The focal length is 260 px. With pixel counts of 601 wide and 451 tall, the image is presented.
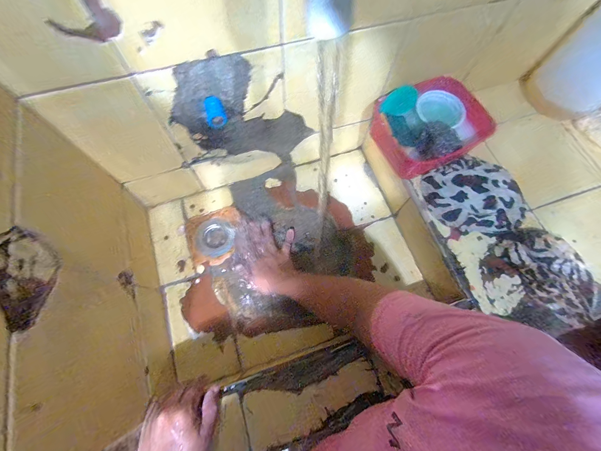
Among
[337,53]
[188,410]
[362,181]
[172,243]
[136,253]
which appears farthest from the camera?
[362,181]

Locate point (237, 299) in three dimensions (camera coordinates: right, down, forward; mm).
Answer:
(-125, 147, 518)

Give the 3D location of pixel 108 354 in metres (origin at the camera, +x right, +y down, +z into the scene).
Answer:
(-0.239, 0.161, 0.323)

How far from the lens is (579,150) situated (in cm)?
54.5

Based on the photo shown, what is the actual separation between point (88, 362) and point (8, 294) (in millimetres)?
115

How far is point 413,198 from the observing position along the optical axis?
49.6cm

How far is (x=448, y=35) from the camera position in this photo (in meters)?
0.447

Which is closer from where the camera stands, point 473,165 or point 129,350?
point 129,350

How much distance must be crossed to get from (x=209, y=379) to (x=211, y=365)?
2.1 centimetres

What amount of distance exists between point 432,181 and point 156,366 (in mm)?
572

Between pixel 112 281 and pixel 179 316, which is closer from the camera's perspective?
pixel 112 281

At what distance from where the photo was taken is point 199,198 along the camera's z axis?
59.1cm

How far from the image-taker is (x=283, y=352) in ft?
1.555

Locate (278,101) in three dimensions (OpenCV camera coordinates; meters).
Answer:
(-0.038, -0.208, 0.436)

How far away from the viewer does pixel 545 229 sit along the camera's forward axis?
46.7cm

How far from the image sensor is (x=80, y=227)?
34.1cm

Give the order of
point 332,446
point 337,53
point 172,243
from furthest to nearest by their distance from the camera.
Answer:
point 172,243, point 337,53, point 332,446

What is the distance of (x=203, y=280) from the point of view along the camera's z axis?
528 millimetres

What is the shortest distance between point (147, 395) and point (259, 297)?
221mm

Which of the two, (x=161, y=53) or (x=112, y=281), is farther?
(x=112, y=281)

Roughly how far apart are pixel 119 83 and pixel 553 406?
50.3 centimetres

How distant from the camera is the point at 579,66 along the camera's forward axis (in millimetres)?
586

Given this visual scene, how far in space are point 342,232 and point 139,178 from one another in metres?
0.423
